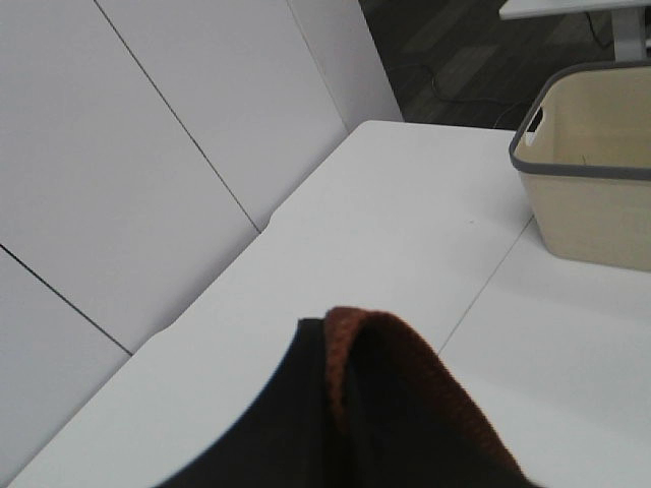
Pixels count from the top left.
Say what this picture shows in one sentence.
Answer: A mostly bare white surface beside grey panels, with a beige bin at the right and a blurry dark brown shape at the bottom.
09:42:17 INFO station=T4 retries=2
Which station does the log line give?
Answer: Station T4
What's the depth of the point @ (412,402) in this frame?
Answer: 8.1 cm
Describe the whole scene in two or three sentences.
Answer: A smooth white surface with a thin seam runs diagonally through the view, bordered on the left by plain grey panels. A beige container with a dark rim sits at the upper right, with a dark area and some cables behind it. A dark, reddish-brown shape is out of focus close to the camera at the bottom.
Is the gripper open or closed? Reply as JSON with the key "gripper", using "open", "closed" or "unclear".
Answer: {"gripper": "unclear"}
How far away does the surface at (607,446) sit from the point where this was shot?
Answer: 58.8 cm
